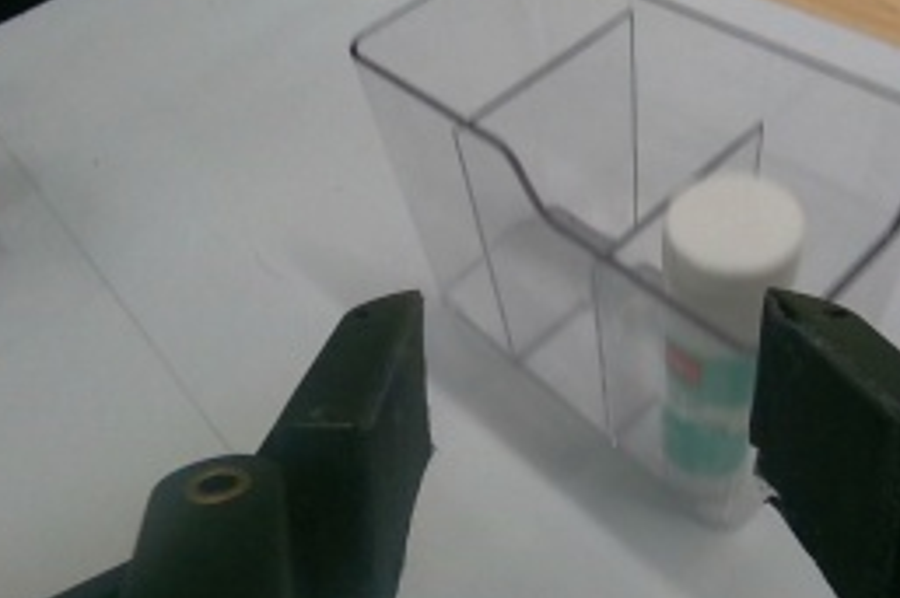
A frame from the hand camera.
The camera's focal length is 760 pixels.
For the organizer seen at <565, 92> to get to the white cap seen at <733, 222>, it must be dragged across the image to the right.
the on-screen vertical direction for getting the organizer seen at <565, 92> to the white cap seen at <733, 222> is down
